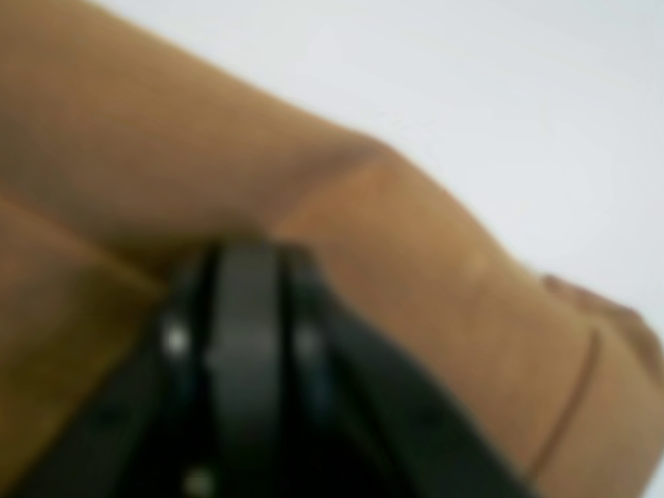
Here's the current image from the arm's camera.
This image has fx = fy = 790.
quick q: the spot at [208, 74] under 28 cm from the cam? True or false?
True
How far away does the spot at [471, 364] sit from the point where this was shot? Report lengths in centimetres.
Around 13.2 cm.
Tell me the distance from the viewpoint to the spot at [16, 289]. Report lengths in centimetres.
Close to 10.9 cm.
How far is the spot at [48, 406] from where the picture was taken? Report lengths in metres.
It's 0.108 m away.
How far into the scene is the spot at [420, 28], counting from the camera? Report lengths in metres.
Somewhere near 0.148 m.
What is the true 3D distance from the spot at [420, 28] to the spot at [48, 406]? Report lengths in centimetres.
That's roughly 9.2 cm.
